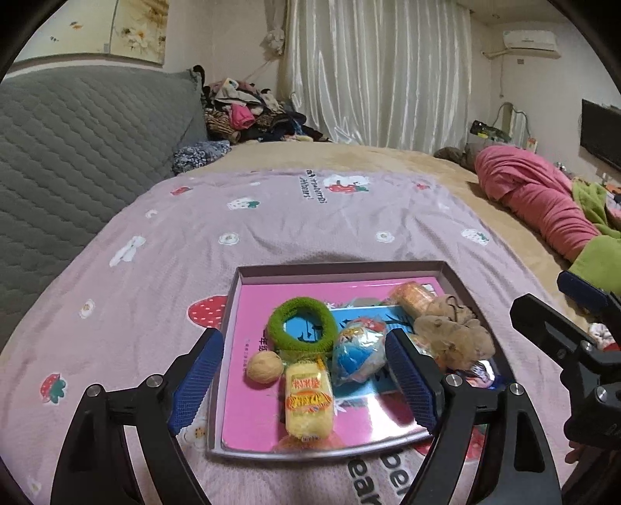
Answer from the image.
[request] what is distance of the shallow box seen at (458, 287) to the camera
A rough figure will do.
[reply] 29 cm
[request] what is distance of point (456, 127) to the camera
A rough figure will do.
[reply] 214 cm
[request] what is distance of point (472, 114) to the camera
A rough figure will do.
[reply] 200 cm
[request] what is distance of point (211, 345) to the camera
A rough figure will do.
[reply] 10 cm
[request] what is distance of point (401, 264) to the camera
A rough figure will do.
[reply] 32 cm
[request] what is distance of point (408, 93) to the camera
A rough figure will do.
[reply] 190 cm
